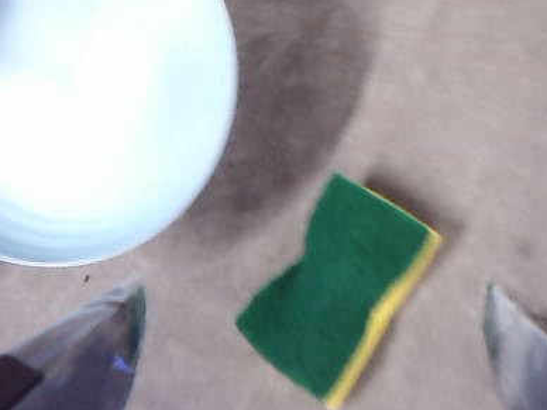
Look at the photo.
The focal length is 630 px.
Suppose the arm on whichever side of the frame is closer handles the plate near (66, 71). Is that the right-side arm? Format: JSON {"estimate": "no"}
Which way, right or left, is the correct direction to pan the camera to centre the plate near (66, 71)? Format: JSON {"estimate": "left"}
